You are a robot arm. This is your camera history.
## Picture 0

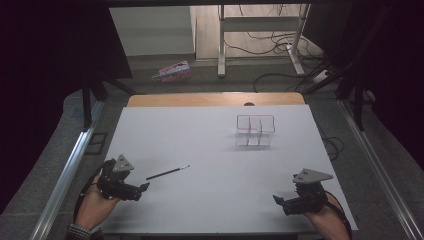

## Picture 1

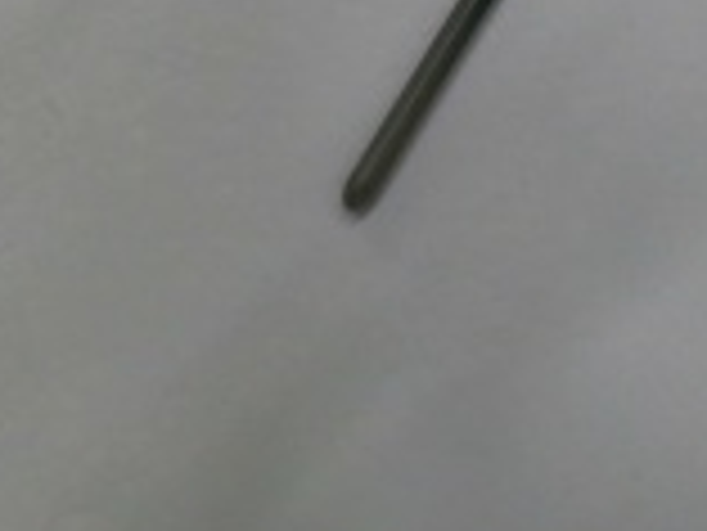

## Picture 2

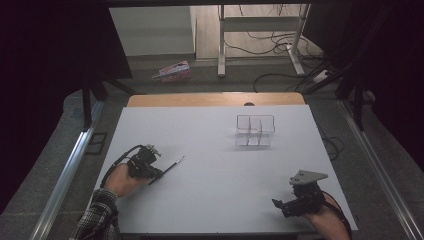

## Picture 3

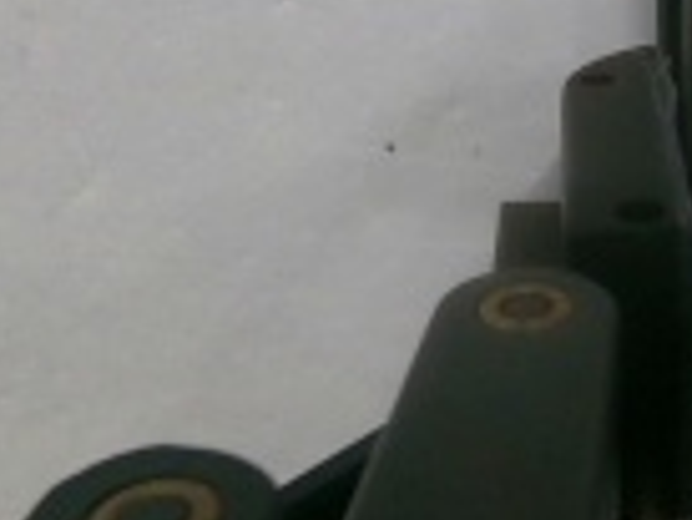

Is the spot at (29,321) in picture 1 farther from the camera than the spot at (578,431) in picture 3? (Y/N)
Y
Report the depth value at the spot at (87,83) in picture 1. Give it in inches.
7.3 inches
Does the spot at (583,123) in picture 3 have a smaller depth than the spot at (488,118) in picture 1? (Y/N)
Y
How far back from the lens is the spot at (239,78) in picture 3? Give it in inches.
4.3 inches
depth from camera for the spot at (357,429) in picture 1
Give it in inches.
6.6 inches
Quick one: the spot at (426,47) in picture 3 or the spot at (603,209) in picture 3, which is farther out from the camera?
the spot at (426,47) in picture 3
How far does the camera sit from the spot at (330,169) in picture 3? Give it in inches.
4.3 inches
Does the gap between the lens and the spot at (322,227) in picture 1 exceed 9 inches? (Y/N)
N
